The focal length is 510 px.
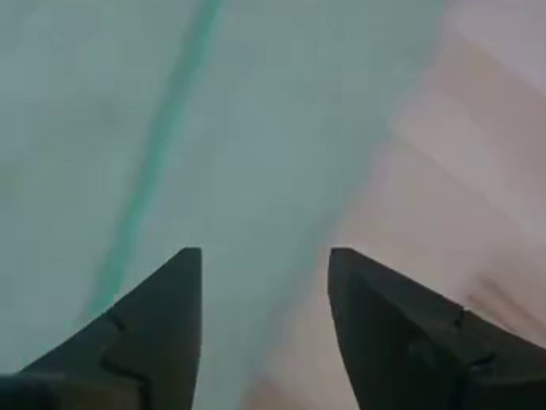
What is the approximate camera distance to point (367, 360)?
0.293ft

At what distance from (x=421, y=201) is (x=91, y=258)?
117 millimetres

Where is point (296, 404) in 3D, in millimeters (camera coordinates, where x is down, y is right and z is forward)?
(69, 8, 184)

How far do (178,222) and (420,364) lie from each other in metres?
0.118

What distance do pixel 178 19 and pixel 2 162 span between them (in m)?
0.079

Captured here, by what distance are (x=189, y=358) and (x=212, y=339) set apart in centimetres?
9.8

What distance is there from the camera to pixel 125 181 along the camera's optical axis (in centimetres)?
17.5

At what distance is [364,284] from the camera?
0.293ft

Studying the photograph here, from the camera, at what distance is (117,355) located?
0.202 ft

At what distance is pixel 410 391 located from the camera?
76 millimetres

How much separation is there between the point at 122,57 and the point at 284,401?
0.434ft

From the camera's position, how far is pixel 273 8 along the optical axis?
179 millimetres

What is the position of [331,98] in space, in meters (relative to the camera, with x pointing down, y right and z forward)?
(-0.037, 0.020, 0.183)

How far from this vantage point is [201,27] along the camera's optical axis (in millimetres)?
177

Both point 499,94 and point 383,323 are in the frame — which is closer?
point 383,323

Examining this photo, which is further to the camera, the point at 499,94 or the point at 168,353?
the point at 499,94

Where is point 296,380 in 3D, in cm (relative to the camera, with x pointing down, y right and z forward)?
(6.1, 0.8, 18.4)

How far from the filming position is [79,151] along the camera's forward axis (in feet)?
0.567

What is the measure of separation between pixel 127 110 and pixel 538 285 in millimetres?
157

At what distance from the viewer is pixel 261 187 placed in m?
0.181

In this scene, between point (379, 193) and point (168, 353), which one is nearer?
point (168, 353)
